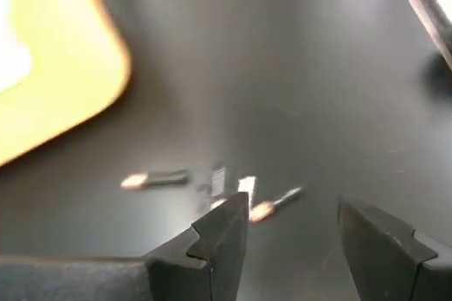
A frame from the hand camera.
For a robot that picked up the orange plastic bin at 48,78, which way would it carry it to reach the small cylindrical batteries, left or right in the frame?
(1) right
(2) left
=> 1
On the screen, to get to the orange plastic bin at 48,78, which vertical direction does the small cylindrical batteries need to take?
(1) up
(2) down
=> 1
